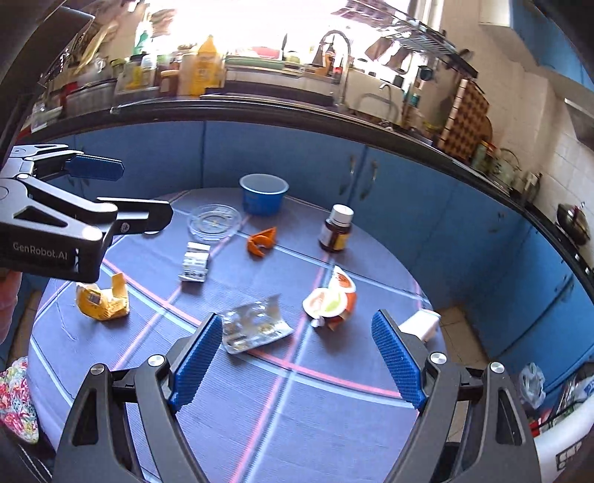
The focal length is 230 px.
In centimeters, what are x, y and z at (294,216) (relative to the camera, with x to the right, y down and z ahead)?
(-0.5, -6.8, 42.3)

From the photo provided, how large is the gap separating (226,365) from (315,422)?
101mm

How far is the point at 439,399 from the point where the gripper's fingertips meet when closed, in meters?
0.091

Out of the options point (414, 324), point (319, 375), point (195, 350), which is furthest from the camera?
point (414, 324)

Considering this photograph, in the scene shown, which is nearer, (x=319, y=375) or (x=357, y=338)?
(x=319, y=375)

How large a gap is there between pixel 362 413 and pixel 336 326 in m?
0.108

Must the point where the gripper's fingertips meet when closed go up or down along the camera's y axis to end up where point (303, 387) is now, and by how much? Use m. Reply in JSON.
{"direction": "down", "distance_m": 0.094}

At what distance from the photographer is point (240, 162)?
0.471 m

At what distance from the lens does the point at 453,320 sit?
111.5cm

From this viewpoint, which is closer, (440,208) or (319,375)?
(319,375)

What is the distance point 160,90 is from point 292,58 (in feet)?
1.796

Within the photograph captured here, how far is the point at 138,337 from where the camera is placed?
7.30 inches

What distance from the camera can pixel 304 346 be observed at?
0.229 m

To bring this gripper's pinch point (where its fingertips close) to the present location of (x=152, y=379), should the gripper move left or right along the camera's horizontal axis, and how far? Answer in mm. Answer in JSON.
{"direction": "left", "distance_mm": 51}

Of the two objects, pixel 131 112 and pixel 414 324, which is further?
pixel 131 112

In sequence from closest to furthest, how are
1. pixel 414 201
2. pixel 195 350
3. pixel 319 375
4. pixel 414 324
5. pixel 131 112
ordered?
pixel 195 350 → pixel 319 375 → pixel 414 324 → pixel 131 112 → pixel 414 201

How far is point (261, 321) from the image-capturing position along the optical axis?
0.762 ft

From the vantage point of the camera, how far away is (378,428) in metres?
0.163

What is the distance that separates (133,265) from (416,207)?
71.8 centimetres

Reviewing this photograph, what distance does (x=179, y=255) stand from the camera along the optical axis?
0.289 meters

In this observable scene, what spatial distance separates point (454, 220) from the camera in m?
0.680

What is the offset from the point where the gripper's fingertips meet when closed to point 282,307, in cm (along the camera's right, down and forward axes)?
(-1.8, 2.9, 13.4)

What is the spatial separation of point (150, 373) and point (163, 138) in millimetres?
500

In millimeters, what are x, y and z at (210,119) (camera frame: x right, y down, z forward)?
(-181, -277, 394)

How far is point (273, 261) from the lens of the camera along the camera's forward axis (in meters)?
0.320

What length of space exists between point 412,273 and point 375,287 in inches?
25.07

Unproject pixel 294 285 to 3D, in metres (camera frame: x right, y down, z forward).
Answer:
(-0.002, 0.043, 0.293)
